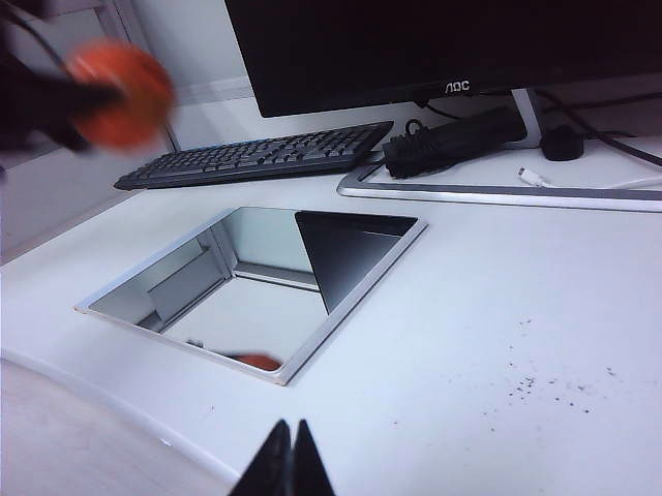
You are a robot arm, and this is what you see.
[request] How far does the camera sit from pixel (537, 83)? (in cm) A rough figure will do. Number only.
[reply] 39
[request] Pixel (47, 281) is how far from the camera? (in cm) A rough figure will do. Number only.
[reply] 50
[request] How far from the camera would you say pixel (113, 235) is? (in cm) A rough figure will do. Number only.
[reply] 58
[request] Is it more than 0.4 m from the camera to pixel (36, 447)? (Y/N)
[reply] N
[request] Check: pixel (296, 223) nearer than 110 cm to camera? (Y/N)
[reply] Y
